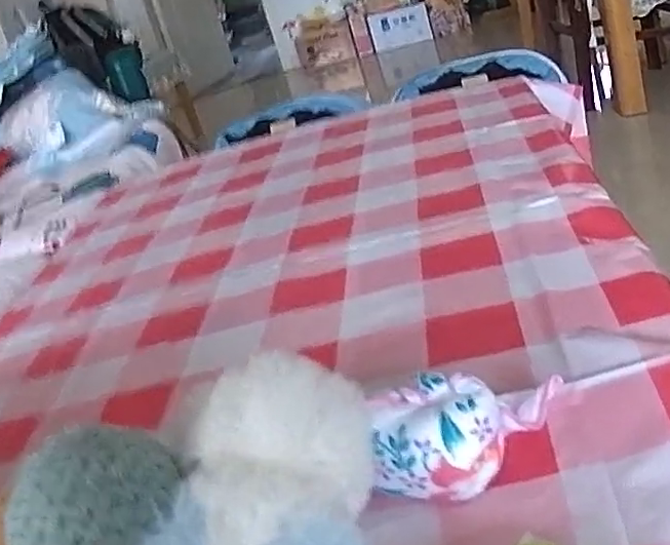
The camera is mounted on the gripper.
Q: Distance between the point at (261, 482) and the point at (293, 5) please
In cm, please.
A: roughly 393.1 centimetres
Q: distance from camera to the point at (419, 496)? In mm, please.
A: roughly 291 millimetres
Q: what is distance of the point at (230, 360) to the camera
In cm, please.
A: roughly 45.8 centimetres
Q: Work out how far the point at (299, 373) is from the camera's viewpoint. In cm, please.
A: roughly 26.5 centimetres
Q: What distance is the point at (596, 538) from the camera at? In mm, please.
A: roughly 253 millimetres
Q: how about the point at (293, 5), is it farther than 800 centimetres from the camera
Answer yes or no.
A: no
